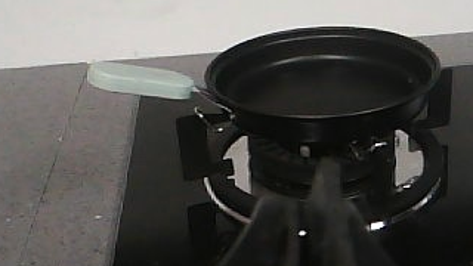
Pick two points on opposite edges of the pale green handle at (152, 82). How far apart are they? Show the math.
Physical size ≈ 6.6 cm
Opposite edges: (87, 73), (195, 88)
Size in pixels = √((195 - 87)² + (88 - 73)²) = 109 px
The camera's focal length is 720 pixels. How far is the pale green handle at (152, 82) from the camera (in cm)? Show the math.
Distance from the camera = focal length · physical size / size in pixels = 720 · 6.6 / 109 = 43.6 cm
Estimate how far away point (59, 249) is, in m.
0.47
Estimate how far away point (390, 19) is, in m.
0.80
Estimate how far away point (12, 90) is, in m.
0.70
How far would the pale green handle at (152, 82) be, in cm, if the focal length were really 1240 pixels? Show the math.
Distance from the camera = focal length · physical size / size in pixels = 1240 · 6.6 / 109 = 75.1 cm
